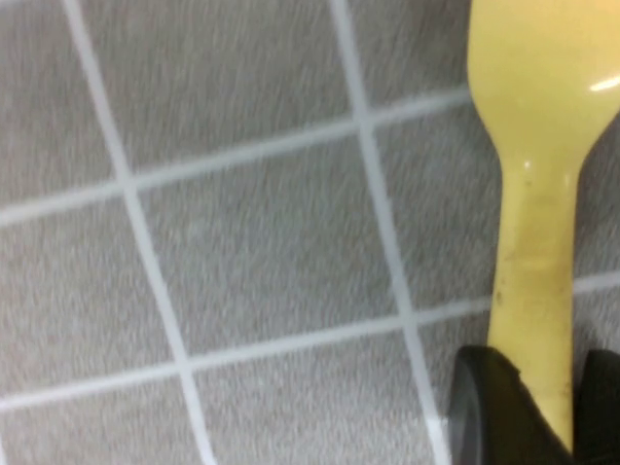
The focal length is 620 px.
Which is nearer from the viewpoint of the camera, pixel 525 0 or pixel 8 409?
pixel 525 0

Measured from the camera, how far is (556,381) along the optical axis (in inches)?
4.36

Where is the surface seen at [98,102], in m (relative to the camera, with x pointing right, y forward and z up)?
(-0.042, 0.124, 0.026)

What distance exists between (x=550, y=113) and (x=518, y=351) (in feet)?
0.135

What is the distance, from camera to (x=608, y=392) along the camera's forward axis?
102mm

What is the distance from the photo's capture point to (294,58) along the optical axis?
0.118 metres

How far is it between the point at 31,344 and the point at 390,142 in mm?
89

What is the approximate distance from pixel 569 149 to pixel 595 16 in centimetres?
2.1

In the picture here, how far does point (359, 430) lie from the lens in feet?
0.429

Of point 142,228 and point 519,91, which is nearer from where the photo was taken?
point 519,91

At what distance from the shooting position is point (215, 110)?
0.122 meters

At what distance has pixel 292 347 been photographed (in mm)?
129

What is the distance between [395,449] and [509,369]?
4.1cm

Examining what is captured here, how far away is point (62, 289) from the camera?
133mm

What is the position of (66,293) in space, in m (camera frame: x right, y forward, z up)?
(-0.052, 0.133, -0.013)

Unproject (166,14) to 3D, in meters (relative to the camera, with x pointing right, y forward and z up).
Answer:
(-0.028, 0.120, 0.042)

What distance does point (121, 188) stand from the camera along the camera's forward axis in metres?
0.127

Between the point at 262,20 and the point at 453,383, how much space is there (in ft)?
0.252

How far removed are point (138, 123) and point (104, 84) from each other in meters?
0.010

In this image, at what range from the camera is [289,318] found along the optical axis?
0.421 ft
